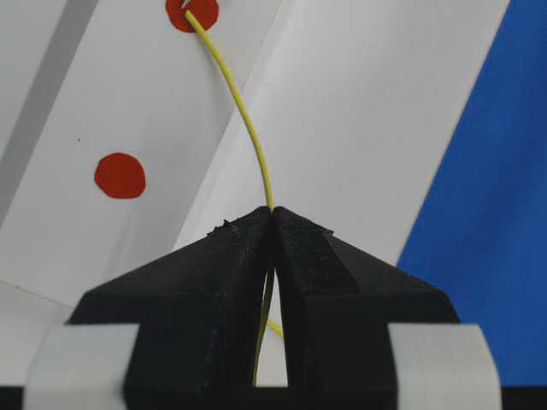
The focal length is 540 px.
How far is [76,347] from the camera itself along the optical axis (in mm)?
67

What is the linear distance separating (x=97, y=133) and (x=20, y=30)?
4.6cm

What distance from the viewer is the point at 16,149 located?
0.620 feet

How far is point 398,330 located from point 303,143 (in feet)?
0.47

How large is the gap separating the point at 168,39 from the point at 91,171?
0.05 meters

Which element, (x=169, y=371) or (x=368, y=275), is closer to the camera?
(x=169, y=371)

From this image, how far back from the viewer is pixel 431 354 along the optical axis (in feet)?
0.22

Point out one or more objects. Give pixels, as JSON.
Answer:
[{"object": "solder", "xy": [249, 120]}]

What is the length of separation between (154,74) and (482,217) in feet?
0.49

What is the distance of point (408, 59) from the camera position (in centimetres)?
21.3

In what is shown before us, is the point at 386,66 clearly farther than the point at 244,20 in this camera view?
Yes

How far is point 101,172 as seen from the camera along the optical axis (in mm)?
181

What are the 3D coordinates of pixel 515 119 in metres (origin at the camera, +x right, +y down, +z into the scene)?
(0.109, -0.036, 0.235)

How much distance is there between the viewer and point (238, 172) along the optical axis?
0.21 metres

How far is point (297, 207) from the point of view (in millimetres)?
211

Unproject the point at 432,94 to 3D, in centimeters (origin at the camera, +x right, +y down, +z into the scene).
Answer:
(6.7, -4.2, 21.6)

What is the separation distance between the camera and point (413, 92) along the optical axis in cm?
21.4

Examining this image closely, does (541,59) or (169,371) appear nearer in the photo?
(169,371)
